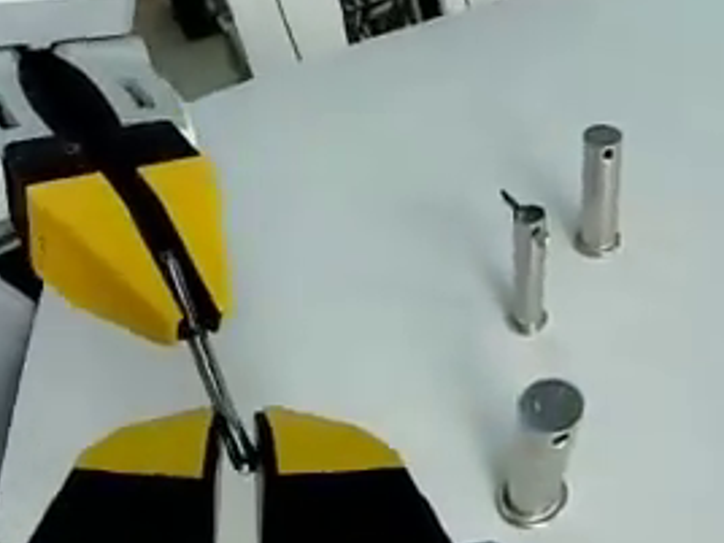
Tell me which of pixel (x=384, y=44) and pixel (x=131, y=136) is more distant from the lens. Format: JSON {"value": "pixel (x=384, y=44)"}
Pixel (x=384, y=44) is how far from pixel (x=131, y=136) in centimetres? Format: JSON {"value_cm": 47.2}
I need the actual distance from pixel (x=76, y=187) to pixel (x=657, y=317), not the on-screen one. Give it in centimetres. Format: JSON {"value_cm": 24.5}
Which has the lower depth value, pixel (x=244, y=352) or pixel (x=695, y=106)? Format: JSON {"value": "pixel (x=244, y=352)"}
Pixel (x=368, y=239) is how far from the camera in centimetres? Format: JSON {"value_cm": 33.2}
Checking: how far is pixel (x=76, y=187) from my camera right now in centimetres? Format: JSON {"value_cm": 12.0}
